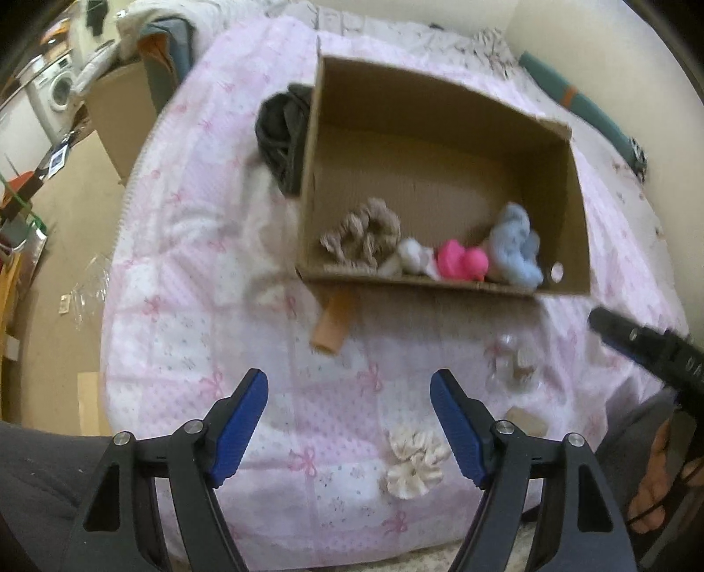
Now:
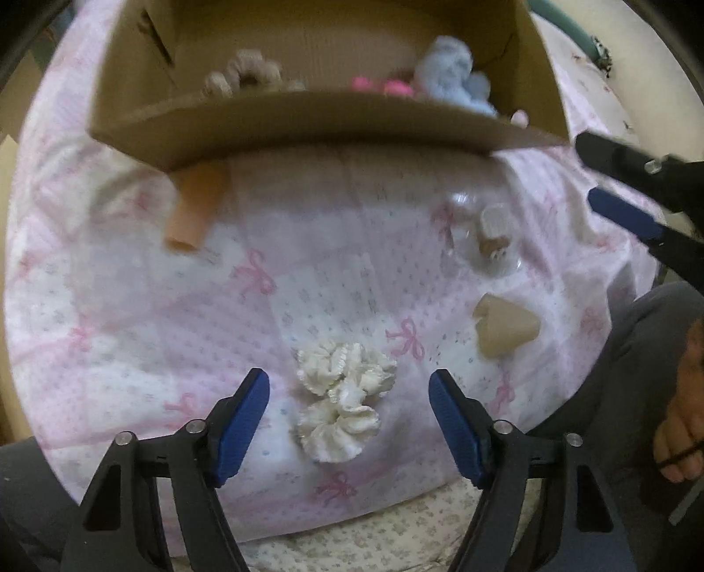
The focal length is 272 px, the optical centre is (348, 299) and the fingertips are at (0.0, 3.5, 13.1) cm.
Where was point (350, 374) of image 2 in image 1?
[426, 448]
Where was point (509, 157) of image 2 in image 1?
[546, 300]
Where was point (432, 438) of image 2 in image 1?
[463, 498]
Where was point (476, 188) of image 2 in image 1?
[518, 330]
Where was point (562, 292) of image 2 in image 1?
[572, 404]
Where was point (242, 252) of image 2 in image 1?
[364, 362]
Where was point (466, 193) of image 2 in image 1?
[510, 334]
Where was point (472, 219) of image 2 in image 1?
[511, 353]
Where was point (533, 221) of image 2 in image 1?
[555, 351]
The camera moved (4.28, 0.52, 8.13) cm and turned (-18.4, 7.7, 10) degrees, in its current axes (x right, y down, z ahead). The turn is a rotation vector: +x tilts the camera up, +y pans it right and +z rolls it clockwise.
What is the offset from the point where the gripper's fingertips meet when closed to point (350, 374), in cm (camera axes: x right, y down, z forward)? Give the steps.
In image 1: (426, 448)
Lens distortion: too large to triangulate
Depth ~ 11.7 cm
Right of the camera = (x - centre x) * depth / focal length = (350 - 348) * 11.7 / 272 = 0.1 cm
Down from the camera = (y - centre y) * depth / focal length = (374 - 299) * 11.7 / 272 = 3.2 cm
From the fingertips = (right, down, depth) - fingertips = (0.1, 3.2, 11.7) - (0.0, 3.5, 13.1) = (0.1, -0.3, -1.4) cm
Would closing now pinch that exact spot? yes
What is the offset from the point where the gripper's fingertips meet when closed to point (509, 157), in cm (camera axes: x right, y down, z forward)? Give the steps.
In image 1: (546, 300)
Lens distortion: too large to triangulate
Depth ~ 19.0 cm
Right of the camera ~ 14.6 cm
Down from the camera ~ -12.9 cm
From the fingertips = (right, down, depth) - fingertips = (14.6, -12.9, 19.0) - (0.0, 3.5, 13.1) = (14.6, -16.4, 5.9) cm
Would closing now pinch that exact spot? no
